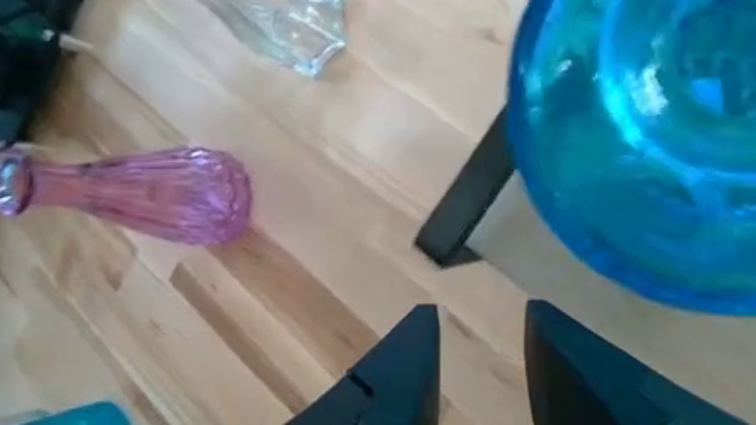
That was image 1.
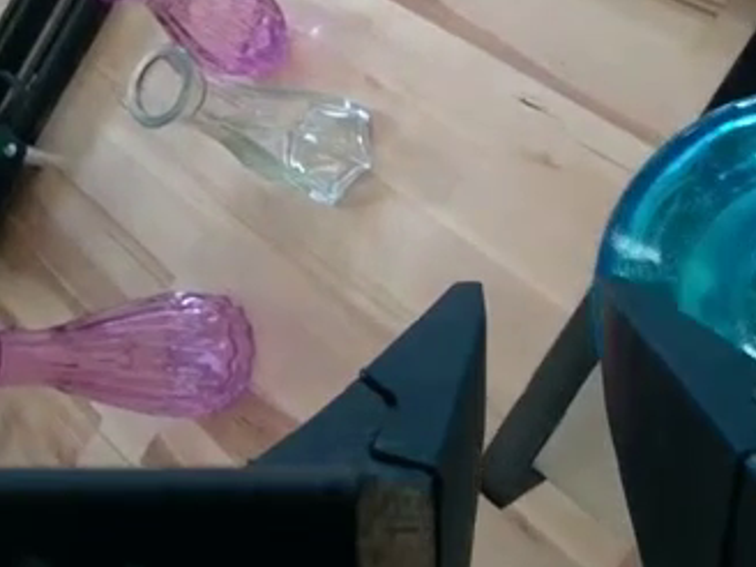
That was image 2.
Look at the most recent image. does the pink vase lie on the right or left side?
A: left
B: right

A

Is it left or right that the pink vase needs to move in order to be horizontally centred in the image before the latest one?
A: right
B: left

A

